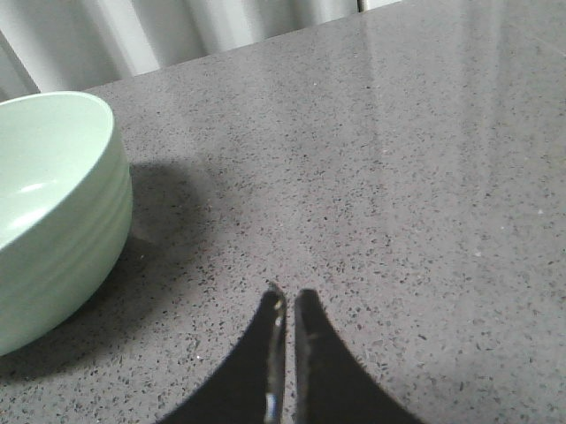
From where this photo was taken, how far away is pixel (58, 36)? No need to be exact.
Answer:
53 cm
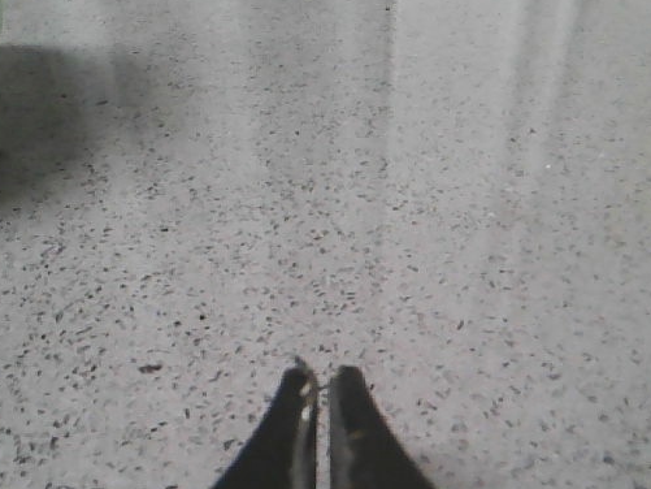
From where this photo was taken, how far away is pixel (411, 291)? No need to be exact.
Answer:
20 cm
